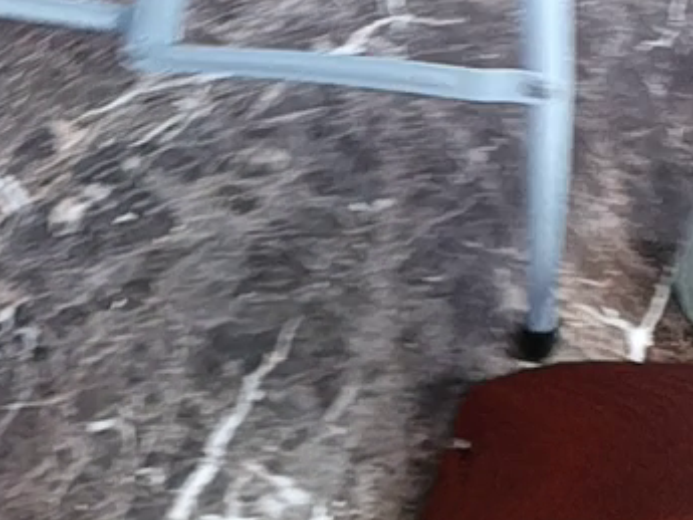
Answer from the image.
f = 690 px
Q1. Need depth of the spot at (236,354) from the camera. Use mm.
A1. 257

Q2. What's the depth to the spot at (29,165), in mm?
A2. 250

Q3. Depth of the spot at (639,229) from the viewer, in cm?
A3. 38.6

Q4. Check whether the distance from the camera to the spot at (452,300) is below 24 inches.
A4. Yes.

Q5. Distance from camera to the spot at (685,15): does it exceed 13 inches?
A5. Yes.

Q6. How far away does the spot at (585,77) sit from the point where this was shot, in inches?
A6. 16.6

